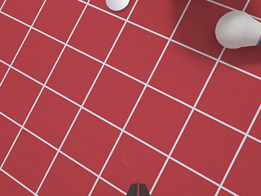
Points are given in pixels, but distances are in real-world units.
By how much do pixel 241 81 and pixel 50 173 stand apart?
0.640 feet

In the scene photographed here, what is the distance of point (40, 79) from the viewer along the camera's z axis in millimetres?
238

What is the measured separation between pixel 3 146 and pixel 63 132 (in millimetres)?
68

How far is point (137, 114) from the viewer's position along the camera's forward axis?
0.21 meters

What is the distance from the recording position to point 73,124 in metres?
0.22

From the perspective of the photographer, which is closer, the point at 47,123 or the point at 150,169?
the point at 150,169

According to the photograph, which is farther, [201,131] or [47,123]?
[47,123]

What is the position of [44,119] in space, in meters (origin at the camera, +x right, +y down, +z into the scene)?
(-0.086, 0.021, 0.232)

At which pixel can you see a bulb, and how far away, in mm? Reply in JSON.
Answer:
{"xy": [247, 31], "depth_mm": 168}

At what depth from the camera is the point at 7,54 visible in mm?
252

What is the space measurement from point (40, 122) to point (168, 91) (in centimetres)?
13.1

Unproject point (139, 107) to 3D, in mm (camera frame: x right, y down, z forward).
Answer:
(8, 9, 210)

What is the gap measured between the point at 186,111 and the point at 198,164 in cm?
4.5

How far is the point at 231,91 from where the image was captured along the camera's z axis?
191mm

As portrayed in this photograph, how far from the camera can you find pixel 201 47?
201mm

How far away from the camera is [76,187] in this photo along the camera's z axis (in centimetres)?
21.6

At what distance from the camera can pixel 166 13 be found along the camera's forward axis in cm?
21.3

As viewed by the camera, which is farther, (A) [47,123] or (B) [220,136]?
(A) [47,123]
